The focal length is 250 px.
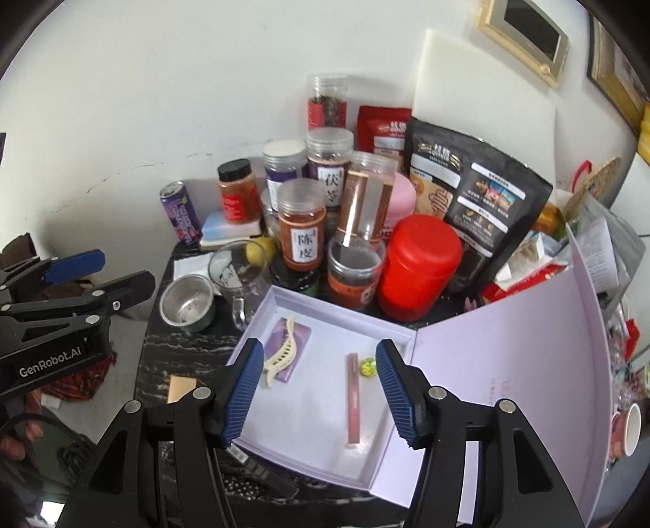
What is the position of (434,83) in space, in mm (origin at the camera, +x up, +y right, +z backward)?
(304, 180, -274)

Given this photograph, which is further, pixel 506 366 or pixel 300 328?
pixel 300 328

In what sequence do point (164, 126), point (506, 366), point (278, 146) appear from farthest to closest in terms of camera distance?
point (164, 126) → point (278, 146) → point (506, 366)

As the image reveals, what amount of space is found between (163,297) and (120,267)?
1.400ft

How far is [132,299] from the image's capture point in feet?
0.389

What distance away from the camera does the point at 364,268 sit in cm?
32.8

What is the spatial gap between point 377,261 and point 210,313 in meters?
0.260

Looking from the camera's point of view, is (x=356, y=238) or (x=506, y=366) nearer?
(x=506, y=366)

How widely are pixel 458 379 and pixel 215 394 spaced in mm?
231

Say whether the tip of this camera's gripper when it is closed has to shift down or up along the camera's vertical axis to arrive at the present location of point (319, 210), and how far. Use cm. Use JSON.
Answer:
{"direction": "up", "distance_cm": 11.4}

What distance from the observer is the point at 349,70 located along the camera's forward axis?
0.924ft

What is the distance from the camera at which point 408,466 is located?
7.36 inches

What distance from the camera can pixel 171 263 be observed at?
0.471 meters

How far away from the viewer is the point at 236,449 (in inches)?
9.91

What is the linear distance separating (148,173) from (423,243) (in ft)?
1.669

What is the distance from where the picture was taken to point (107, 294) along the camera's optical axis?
0.323 ft

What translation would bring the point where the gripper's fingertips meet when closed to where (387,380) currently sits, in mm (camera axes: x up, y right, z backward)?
(-7, 27, 33)

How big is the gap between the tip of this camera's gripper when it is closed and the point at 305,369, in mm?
236

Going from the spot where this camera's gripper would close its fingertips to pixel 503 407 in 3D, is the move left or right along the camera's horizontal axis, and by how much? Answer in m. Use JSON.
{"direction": "right", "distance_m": 0.061}

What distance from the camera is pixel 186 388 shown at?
11.25 inches

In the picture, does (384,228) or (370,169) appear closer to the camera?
(370,169)

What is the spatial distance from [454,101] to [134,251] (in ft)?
2.612

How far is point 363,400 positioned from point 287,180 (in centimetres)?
31.3

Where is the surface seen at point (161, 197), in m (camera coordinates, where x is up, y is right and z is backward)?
(0.150, -0.299, -0.386)

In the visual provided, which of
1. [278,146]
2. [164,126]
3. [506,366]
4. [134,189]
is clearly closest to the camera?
[506,366]

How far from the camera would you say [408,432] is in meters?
0.068

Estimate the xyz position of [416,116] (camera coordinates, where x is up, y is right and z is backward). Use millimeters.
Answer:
(257, 153, -318)
